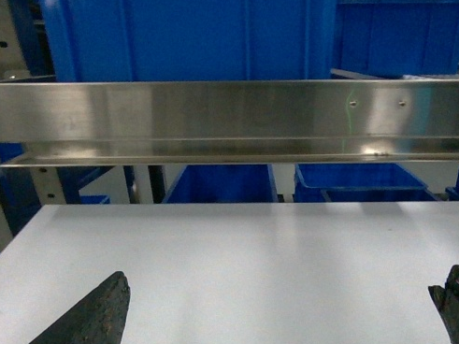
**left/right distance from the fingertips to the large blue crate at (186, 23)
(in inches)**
About 3.2 inches left, I think.

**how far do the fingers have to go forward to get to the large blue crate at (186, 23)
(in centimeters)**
38.0 centimeters.

